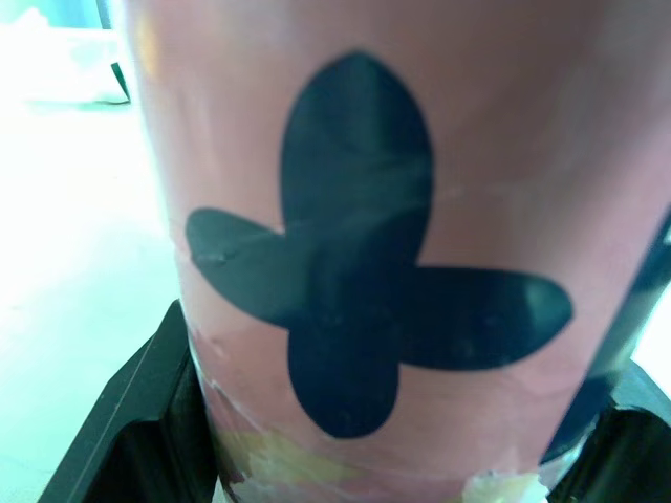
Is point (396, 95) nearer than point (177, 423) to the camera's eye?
Yes

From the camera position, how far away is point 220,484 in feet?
0.237

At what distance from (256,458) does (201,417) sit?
12 millimetres

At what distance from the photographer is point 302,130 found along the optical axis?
44 mm

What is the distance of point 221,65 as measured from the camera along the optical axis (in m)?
0.043

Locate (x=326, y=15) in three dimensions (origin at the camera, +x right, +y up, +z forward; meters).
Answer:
(-0.001, 0.021, 0.037)

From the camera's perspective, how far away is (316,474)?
0.195 ft

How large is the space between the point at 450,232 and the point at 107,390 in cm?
5.6

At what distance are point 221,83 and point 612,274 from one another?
0.051 metres

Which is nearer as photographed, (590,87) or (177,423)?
(590,87)

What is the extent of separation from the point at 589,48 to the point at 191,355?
67 mm

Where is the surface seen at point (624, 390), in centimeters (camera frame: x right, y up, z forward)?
(4.4, -2.1, 6.2)

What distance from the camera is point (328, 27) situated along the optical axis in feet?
0.123

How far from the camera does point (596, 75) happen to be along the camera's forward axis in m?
0.039

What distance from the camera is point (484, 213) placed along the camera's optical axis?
4.4 cm

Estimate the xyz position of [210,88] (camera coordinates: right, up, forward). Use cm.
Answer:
(-1.4, 1.8, 4.5)

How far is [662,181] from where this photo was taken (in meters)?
0.045

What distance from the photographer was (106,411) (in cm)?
6.0

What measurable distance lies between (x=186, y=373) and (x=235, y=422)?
0.037 ft
